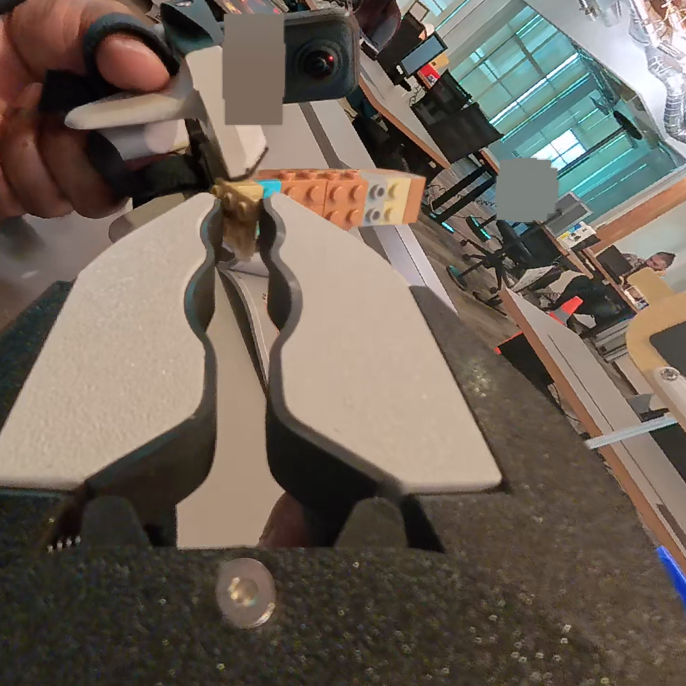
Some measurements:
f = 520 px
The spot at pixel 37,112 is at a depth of 17.3 cm.
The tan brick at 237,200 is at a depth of 13.0 cm.
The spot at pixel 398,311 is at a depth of 9.4 cm.
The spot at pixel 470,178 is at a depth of 500.6 cm.
